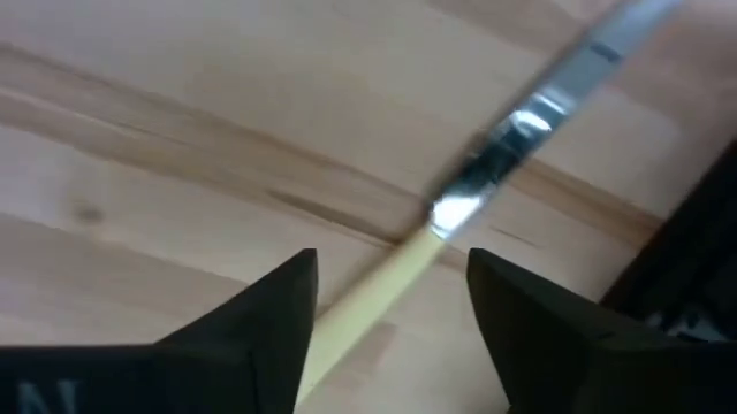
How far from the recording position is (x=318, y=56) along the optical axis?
0.388 ft

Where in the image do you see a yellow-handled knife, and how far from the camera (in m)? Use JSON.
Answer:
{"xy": [462, 219], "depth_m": 0.143}

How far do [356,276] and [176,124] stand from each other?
87 mm

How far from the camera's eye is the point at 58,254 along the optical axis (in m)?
0.144

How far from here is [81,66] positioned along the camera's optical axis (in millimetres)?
115

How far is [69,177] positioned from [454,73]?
0.137 m

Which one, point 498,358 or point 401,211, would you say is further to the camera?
point 401,211

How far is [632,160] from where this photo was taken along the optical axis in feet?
0.458

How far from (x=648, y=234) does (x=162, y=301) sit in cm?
20.4

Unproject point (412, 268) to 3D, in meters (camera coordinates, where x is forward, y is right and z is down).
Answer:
(0.150, 0.019, 0.025)

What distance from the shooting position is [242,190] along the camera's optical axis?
136 millimetres

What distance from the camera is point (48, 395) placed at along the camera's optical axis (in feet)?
0.113

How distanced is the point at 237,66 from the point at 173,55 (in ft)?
0.064

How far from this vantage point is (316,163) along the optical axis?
134 millimetres

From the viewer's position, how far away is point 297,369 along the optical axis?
86mm

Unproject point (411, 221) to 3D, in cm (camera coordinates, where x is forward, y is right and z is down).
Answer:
(14.6, 1.8, 0.6)

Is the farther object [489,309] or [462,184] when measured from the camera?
[462,184]

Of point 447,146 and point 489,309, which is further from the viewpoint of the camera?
point 447,146
